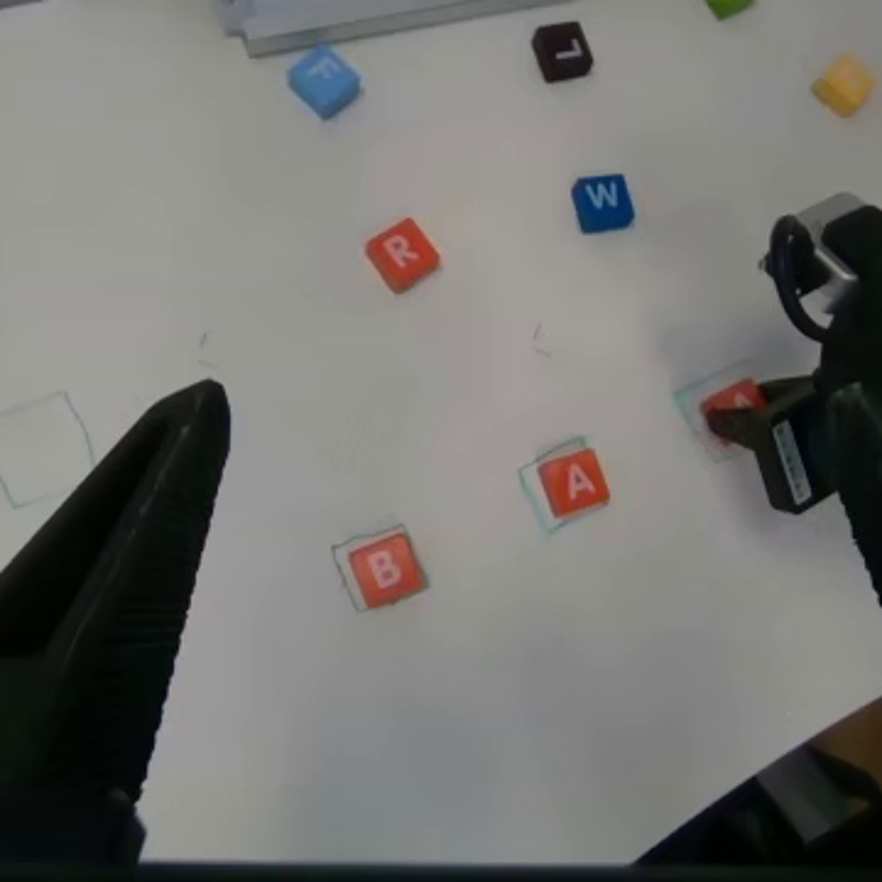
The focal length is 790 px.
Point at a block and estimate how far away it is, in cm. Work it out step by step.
Pixel: (322, 82)
Endpoints: (303, 59), (348, 104)
Apparent size = sqrt((348 - 303)^2 + (104 - 59)^2) = 64 px
Actual size ≈ 3.5 cm
Depth = focal length * actual size / apparent size = 790 * 3.5 / 64 = 43.2 cm
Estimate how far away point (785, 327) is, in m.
0.494
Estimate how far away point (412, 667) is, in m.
0.406
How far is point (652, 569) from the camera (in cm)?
44.3
